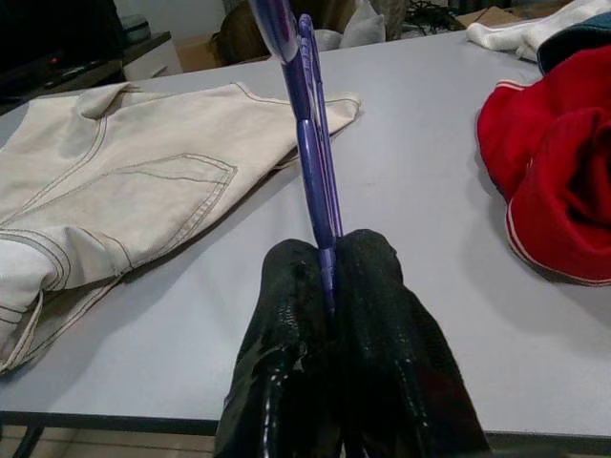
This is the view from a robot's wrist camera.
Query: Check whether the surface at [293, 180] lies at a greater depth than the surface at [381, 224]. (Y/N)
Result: Y
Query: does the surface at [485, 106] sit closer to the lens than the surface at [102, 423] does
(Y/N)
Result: N
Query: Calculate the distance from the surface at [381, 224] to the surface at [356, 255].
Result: roughly 19.8 centimeters
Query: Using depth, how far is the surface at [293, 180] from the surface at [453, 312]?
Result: It comes to 18.4 centimeters.
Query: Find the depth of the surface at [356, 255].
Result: The surface at [356, 255] sits about 8.2 centimeters away.
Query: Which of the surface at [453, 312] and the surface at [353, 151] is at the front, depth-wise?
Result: I'd say the surface at [453, 312].
